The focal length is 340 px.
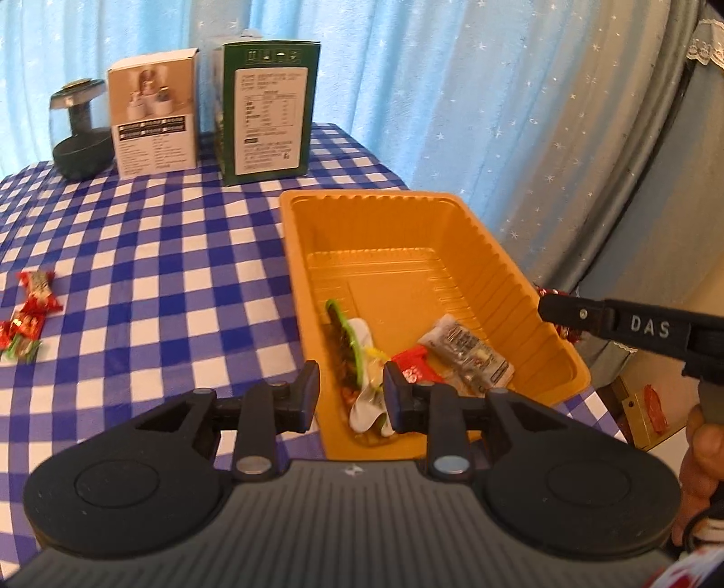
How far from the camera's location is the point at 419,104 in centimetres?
72.6

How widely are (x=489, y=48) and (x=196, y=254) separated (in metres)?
0.765

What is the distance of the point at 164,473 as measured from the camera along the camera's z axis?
51mm

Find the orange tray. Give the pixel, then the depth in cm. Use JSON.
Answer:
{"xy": [410, 213], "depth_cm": 37.7}

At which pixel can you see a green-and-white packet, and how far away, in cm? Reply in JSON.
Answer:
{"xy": [358, 362], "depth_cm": 24.5}

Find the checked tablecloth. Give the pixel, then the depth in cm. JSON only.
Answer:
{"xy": [159, 253], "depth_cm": 32.7}

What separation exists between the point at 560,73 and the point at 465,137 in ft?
1.240

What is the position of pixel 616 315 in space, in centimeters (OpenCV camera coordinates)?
(11.8, 1.4, 11.8)

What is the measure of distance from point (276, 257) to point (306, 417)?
0.279 meters

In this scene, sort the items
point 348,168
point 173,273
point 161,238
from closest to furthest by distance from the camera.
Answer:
1. point 173,273
2. point 161,238
3. point 348,168

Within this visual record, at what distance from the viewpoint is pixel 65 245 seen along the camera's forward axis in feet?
1.002

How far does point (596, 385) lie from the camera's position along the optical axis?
1041 millimetres

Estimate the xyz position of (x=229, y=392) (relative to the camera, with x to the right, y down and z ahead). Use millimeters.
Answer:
(-95, 83, 241)

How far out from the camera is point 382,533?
0.142ft

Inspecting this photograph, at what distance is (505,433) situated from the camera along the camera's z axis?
0.229 feet

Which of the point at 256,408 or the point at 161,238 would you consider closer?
the point at 256,408

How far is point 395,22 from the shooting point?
1.954ft

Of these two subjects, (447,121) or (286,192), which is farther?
(447,121)

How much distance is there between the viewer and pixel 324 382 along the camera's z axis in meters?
0.193

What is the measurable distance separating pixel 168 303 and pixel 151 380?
0.271 ft
